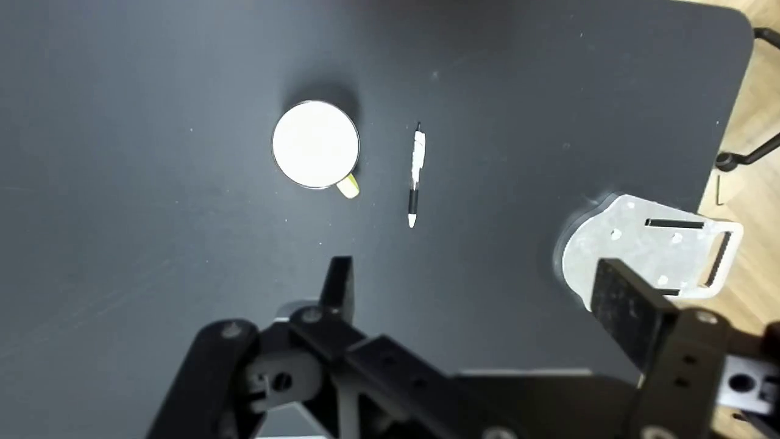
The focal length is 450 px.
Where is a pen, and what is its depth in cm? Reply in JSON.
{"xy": [418, 153], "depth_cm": 58.9}
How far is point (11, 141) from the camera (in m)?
0.52
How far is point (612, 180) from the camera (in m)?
0.64
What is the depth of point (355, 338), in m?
0.11
